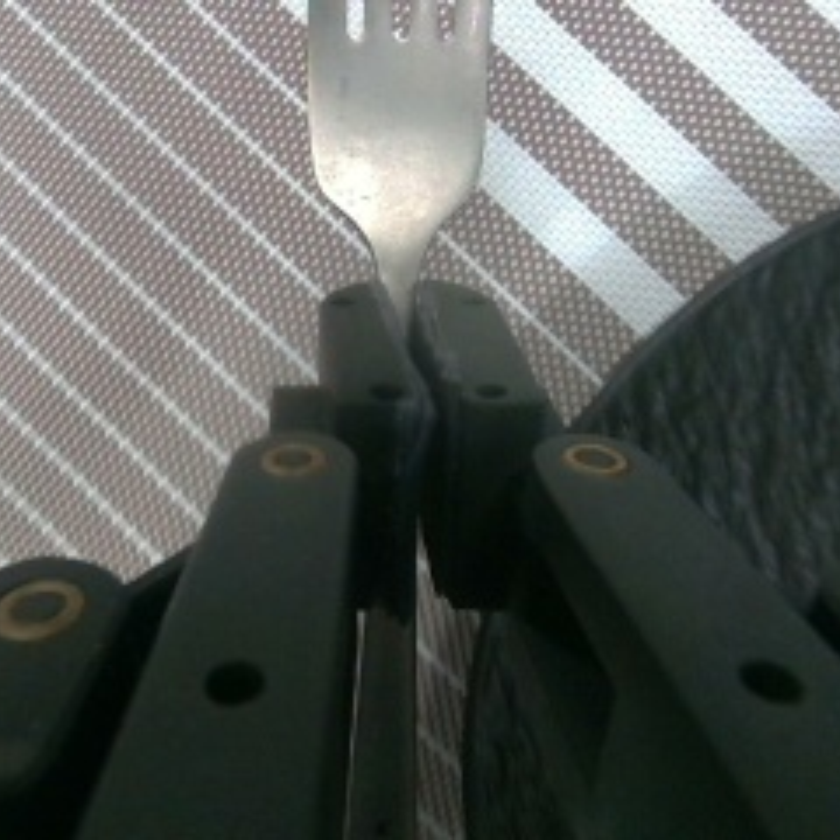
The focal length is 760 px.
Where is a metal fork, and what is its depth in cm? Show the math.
Position in the image: (397, 92)
Edges: (316, 164), (481, 164)
Size in the image = 481 - 316 = 165 px
True size ≈ 2.9 cm
Depth = focal length · true size / size in the image = 760 · 2.9 / 165 = 13.4 cm
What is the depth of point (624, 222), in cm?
14.9
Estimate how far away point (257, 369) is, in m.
0.16
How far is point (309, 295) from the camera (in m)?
0.15
